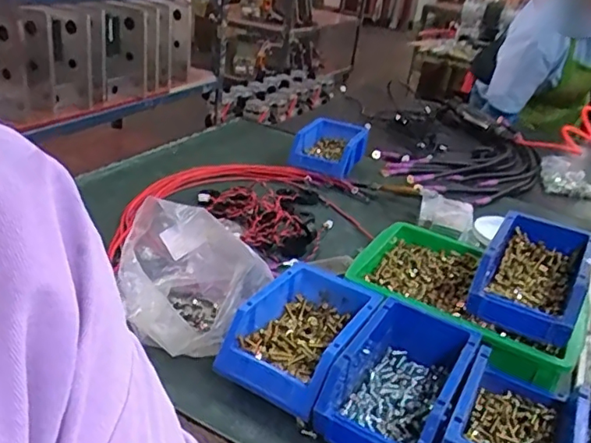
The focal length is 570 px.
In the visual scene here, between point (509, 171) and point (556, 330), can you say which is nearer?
point (556, 330)

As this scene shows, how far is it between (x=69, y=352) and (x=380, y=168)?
990 millimetres

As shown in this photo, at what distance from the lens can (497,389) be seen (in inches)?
22.52

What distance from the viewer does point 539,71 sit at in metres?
1.648

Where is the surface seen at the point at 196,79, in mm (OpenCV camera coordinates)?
(-420, -598, 2409)

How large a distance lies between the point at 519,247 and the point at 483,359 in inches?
7.82

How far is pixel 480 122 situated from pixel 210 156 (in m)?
0.729

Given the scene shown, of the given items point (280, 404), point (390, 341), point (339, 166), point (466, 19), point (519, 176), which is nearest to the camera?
point (280, 404)

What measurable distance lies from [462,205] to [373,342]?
1.176 ft

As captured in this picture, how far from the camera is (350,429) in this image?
0.491m

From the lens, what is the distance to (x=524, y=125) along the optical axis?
1709mm

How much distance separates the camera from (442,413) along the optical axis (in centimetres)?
47.3

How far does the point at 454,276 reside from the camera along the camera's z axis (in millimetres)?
704

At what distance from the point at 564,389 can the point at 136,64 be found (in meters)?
1.819

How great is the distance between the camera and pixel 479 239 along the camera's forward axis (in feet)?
2.962

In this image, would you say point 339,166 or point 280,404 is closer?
point 280,404

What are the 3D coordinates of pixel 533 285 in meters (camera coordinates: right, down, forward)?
(0.268, 0.072, 0.642)

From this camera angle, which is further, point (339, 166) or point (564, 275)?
point (339, 166)

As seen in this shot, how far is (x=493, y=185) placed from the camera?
3.694ft

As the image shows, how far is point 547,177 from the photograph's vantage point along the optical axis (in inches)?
50.80

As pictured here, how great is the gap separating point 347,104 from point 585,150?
63.4cm

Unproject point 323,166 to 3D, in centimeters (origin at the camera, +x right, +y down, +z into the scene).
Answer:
(5.1, -10.0, 104.1)

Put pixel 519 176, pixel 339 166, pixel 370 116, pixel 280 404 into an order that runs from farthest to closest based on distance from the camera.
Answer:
pixel 370 116 > pixel 519 176 > pixel 339 166 > pixel 280 404
